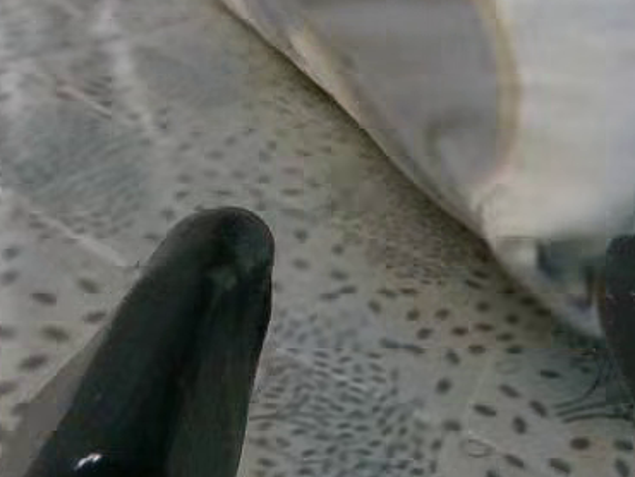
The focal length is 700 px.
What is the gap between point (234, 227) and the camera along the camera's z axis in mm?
95

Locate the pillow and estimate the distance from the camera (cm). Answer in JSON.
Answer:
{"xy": [608, 55], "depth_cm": 22.7}

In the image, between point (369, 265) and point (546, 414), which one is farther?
point (369, 265)

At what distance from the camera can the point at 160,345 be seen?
70 mm

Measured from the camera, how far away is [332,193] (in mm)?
379

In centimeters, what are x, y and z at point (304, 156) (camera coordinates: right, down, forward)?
(-0.6, -4.7, 40.5)

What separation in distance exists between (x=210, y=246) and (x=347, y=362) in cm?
19.3

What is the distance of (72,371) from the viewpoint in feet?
0.24

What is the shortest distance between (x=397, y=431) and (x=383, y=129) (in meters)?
0.15

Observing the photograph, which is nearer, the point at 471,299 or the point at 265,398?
the point at 265,398

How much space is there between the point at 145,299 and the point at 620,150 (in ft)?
0.60

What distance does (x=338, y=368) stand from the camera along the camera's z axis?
0.27 metres

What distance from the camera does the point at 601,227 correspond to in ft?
0.71

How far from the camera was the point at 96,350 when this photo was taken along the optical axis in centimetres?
7.2

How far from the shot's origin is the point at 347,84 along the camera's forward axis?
14.62 inches

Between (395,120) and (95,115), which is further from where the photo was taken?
(95,115)

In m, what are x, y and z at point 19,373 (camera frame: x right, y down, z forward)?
(-0.094, 0.043, 0.236)

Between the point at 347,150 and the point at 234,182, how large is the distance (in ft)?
0.29
